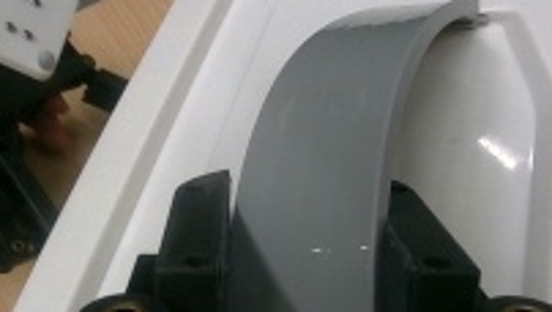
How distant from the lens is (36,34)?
0.240 meters

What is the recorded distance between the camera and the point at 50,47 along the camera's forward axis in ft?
0.791

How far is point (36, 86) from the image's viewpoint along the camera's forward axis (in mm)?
272

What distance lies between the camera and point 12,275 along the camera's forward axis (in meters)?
0.299

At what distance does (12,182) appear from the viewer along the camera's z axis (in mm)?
261

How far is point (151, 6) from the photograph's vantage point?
0.433 m

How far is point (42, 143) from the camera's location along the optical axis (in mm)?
349

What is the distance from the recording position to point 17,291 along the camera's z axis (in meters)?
0.293

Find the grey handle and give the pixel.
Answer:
(337, 212)
